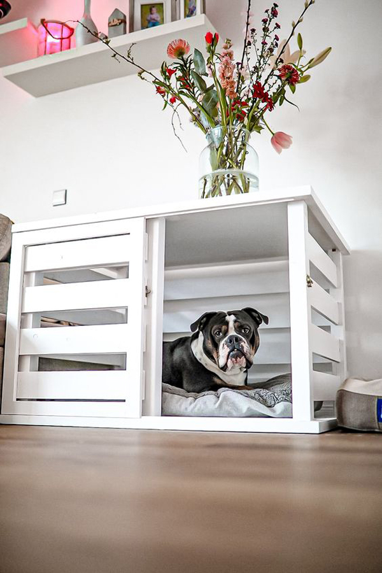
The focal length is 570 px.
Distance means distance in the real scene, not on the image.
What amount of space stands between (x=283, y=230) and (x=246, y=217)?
17cm

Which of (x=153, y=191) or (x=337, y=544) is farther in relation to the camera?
(x=153, y=191)

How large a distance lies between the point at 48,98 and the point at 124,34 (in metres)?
0.51

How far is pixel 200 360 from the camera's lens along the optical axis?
5.46ft

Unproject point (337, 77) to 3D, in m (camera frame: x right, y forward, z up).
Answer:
(0.53, 2.05, 0.75)

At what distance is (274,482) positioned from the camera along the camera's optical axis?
511 millimetres

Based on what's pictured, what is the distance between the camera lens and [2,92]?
2.72 meters

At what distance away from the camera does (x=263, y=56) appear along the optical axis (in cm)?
186

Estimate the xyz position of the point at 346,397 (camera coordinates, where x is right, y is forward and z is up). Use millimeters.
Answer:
(355, 1305, -254)

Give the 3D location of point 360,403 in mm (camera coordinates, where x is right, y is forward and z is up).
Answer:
(380, 1275, -263)

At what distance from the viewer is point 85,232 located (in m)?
1.58

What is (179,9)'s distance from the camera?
7.27 feet

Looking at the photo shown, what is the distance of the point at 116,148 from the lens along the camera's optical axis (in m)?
2.38

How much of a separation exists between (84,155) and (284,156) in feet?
2.89

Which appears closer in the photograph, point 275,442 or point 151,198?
point 275,442

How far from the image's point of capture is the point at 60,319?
2133 millimetres

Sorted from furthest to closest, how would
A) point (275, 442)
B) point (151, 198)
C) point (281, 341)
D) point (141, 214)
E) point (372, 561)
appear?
point (151, 198) → point (281, 341) → point (141, 214) → point (275, 442) → point (372, 561)

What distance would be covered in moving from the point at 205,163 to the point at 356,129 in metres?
0.64

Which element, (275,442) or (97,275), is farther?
(97,275)

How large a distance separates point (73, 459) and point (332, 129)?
1665 millimetres

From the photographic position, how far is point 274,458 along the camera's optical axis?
0.74 meters

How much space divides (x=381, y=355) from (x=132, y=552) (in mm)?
1673

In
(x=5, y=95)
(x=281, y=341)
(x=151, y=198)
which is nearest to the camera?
(x=281, y=341)
